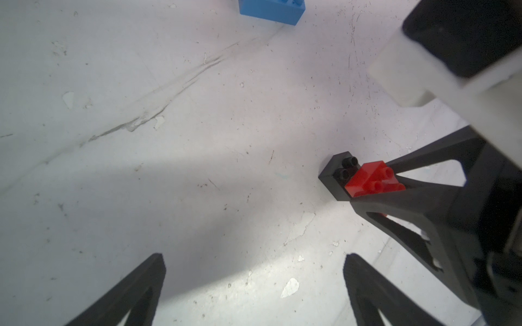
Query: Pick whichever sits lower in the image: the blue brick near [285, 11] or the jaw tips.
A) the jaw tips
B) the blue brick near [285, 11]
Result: A
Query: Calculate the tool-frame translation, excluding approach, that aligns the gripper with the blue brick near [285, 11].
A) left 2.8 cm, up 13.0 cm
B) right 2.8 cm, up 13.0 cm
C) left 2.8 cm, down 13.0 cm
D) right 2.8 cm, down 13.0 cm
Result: B
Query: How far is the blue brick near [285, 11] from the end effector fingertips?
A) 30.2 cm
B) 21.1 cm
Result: B
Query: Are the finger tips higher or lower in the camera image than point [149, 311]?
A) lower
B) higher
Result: B
